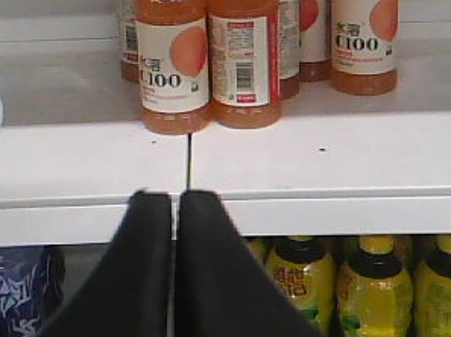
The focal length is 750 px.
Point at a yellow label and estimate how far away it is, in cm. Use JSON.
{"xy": [374, 305], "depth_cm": 66.9}
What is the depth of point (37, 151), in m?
0.661
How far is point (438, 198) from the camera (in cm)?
55.5
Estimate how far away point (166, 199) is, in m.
0.111
